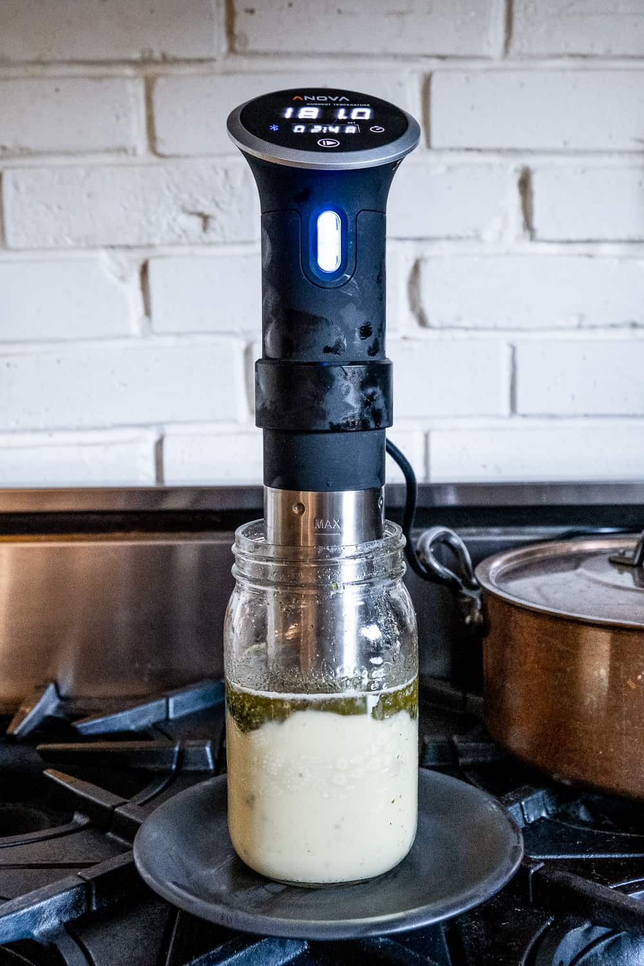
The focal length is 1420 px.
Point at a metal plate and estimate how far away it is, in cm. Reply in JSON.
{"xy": [366, 908], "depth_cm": 66.5}
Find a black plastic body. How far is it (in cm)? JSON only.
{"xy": [323, 328], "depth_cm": 68.3}
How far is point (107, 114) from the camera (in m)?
0.992
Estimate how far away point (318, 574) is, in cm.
71.1
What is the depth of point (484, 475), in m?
1.042
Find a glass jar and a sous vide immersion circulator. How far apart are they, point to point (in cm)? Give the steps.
Glass jar: at (320, 709), depth: about 69.6 cm
Sous vide immersion circulator: at (323, 511), depth: about 70.0 cm
Offset across the image: about 9.7 cm
Depth offset = 70.0 - 69.6 = 0.4 cm
Distance = sqrt(offset across the image^2 + depth offset^2) = sqrt(9.7^2 + 0.4^2) = 9.7 cm
